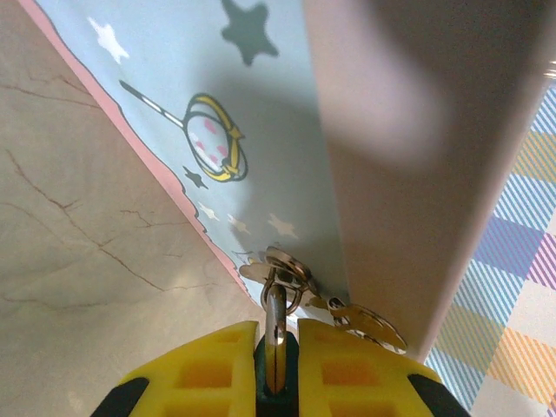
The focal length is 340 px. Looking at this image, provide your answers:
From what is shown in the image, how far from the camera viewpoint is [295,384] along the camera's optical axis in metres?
0.068

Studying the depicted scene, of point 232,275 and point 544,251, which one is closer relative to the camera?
point 232,275

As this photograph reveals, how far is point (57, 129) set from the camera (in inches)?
2.69

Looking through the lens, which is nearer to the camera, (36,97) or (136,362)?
(36,97)

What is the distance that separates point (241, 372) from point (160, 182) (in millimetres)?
54

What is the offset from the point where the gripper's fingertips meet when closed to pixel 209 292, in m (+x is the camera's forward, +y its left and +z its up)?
(0.038, 0.025, 0.003)

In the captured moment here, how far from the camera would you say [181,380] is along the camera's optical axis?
0.064 m

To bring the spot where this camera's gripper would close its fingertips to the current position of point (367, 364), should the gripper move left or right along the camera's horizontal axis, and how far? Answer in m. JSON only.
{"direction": "right", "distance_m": 0.018}

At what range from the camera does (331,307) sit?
8.6 centimetres

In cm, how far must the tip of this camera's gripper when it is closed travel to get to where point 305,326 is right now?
1.3

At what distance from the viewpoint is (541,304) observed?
56.0 centimetres

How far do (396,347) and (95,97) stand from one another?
8.9cm

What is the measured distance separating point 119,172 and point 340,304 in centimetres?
6.3

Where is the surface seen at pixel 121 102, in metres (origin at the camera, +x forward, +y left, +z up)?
(0.072, 0.032, 0.023)

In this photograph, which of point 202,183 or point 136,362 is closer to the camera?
point 202,183

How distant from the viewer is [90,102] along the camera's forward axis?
7.2 centimetres

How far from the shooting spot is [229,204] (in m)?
0.085

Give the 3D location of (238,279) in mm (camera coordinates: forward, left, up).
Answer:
(137, 14, -28)

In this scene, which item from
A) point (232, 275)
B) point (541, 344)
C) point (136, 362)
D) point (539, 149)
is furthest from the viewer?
point (539, 149)

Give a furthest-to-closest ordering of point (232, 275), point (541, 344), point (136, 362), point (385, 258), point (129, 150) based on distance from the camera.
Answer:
point (541, 344), point (232, 275), point (136, 362), point (129, 150), point (385, 258)

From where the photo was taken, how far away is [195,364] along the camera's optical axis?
6.9 cm

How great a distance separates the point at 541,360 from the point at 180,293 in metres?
0.666

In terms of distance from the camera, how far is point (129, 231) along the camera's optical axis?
0.299ft

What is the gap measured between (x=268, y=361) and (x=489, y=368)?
0.664 meters

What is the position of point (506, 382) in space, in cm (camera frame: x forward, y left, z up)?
(55.7, -38.4, -28.6)

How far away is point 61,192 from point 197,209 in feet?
0.116

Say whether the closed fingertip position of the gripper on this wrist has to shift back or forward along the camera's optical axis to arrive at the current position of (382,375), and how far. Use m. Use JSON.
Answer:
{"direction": "back", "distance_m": 0.030}
